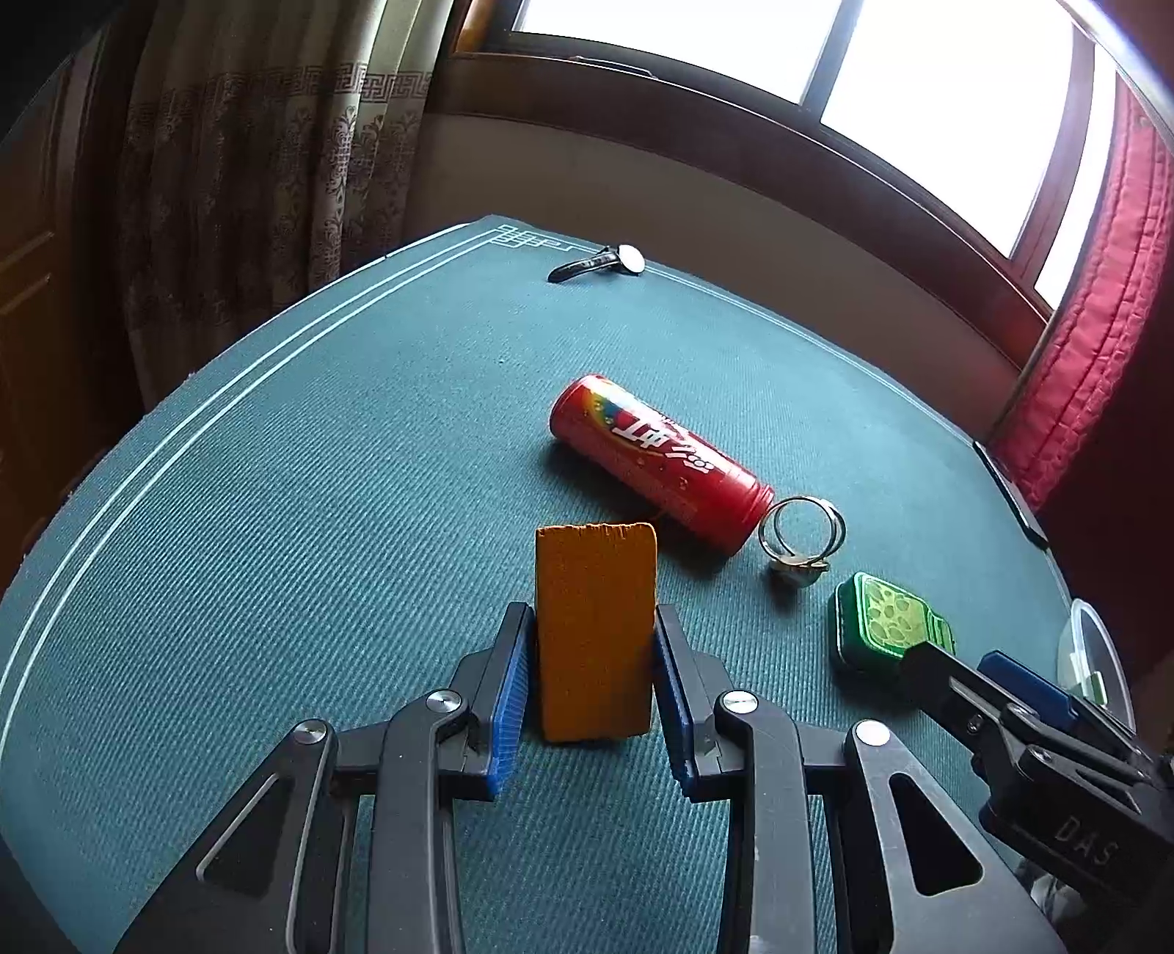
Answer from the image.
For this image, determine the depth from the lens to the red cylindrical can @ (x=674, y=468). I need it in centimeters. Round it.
approximately 16 cm
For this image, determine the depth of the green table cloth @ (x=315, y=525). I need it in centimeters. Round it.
approximately 13 cm
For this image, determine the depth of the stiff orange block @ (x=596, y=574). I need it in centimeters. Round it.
approximately 11 cm
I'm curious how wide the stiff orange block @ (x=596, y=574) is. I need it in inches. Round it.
approximately 1 in
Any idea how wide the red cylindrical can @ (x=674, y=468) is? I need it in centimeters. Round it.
approximately 3 cm
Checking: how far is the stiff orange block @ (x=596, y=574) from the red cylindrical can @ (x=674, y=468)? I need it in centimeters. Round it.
approximately 7 cm
